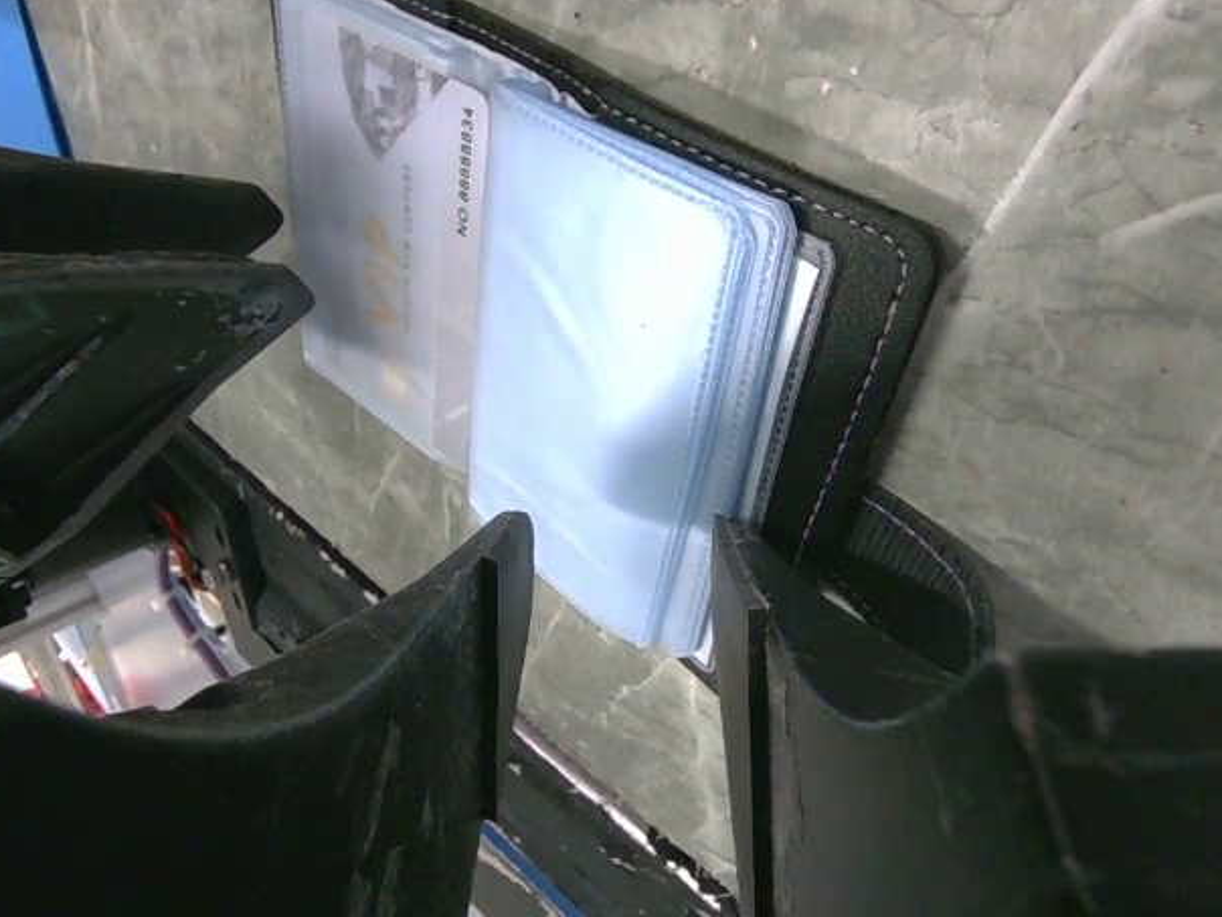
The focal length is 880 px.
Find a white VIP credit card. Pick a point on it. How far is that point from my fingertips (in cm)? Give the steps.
Where the fingertips would meet: pixel (621, 537), depth ≈ 14.9 cm
White VIP credit card: pixel (385, 118), depth ≈ 16.7 cm
Ahead = object depth - fingertip depth = 16.7 - 14.9 = 1.8 cm
Right of the fingertips ≈ -4.6 cm
Down from the fingertips ≈ -7.8 cm
Straight-line distance = √(ahead² + right² + down²) = √(1.8² + (-4.6)² + (-7.8)²) = 9.2 cm
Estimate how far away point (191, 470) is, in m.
0.361
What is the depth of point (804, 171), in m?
0.122
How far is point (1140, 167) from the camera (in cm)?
9.4
